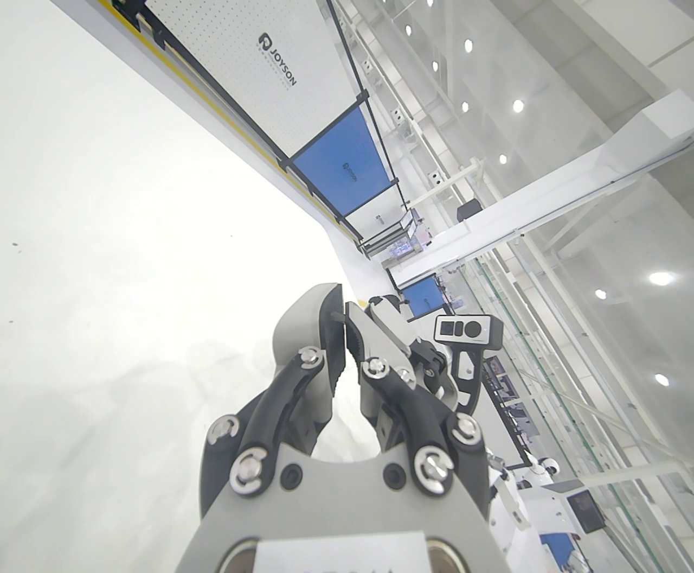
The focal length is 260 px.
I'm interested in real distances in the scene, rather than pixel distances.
- d(the spot at pixel 595,88, the spot at pixel 269,55): 10.8ft.
- farther of the spot at pixel 558,406 and the spot at pixel 595,88: The spot at pixel 558,406.
- camera range to the spot at pixel 269,55: 5.0ft.
- the spot at pixel 468,234 depth beyond the spot at pixel 346,113: 5.6ft.
- camera range to the spot at pixel 482,34: 10.7ft.
- distance from camera to the spot at pixel 268,324: 1.1ft.
